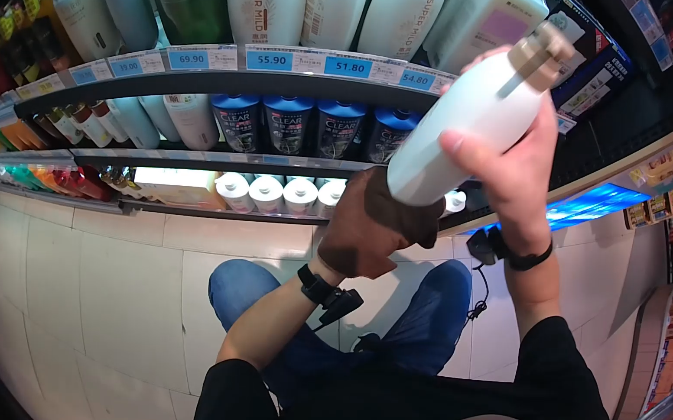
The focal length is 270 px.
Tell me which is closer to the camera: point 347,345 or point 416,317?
point 416,317

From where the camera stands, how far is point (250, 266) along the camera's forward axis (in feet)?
1.458

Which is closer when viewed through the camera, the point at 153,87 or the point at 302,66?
the point at 302,66

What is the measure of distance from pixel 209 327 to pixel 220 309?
528 millimetres

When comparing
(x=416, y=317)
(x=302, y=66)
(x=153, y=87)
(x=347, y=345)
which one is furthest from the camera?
(x=347, y=345)

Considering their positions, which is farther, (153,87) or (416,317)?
(416,317)

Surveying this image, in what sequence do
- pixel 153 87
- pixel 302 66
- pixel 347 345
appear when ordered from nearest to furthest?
1. pixel 302 66
2. pixel 153 87
3. pixel 347 345

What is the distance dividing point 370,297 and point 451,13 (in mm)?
902

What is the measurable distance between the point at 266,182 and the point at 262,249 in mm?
350

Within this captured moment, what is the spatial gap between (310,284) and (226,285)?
0.155 metres

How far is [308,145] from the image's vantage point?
52.8 centimetres

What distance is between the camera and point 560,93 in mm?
286

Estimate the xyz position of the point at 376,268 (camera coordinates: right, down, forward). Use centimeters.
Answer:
(6.2, 9.2, 40.8)

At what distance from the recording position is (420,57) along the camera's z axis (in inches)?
13.68

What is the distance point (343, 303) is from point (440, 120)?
29.8 cm

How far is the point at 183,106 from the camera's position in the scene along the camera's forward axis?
0.381 metres

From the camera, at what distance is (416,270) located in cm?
101.6

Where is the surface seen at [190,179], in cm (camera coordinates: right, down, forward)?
(-36.8, -7.0, 59.5)

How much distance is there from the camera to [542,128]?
0.149 m

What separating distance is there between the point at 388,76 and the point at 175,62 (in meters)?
0.272

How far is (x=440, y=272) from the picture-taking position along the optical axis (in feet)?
2.346

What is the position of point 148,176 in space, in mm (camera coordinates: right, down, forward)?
(-501, -78, 572)

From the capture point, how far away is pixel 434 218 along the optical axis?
1.301ft
